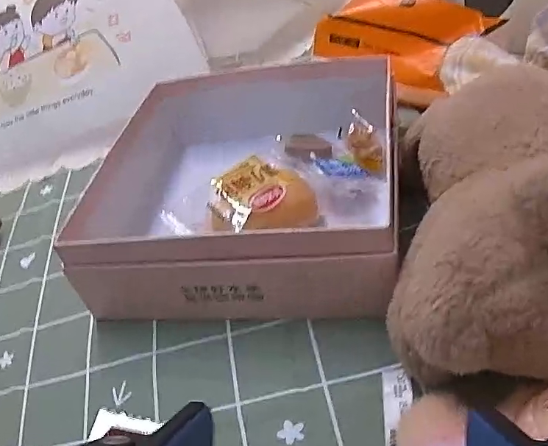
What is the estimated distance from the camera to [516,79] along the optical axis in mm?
283

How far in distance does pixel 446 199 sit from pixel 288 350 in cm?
12.0

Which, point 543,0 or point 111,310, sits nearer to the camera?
point 111,310

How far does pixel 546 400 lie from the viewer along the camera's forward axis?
0.18 m

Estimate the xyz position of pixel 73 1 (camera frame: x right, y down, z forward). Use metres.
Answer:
(-0.210, -0.232, 0.511)

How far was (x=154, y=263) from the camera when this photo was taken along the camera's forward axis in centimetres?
30.5

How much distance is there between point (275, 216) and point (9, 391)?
21.2cm

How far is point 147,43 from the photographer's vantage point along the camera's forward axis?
51.1cm

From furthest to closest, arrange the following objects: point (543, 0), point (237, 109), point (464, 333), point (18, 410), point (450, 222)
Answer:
point (543, 0)
point (237, 109)
point (18, 410)
point (450, 222)
point (464, 333)

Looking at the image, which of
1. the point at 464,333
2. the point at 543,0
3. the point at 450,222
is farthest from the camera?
the point at 543,0

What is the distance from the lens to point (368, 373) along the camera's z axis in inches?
10.96

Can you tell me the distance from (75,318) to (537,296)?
301 millimetres

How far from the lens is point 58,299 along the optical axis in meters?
0.38

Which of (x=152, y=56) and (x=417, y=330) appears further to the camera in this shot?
(x=152, y=56)

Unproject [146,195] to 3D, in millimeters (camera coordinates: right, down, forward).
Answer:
(-100, -23, 422)

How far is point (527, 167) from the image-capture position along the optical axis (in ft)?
0.55

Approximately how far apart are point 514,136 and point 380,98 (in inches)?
6.77

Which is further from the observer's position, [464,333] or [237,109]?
[237,109]

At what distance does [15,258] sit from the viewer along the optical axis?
1.411ft

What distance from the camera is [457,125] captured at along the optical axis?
28.7 centimetres

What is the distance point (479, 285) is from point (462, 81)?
19.2 cm

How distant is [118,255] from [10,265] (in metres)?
0.18

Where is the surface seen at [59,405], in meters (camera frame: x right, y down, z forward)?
(-0.135, 0.108, 0.307)
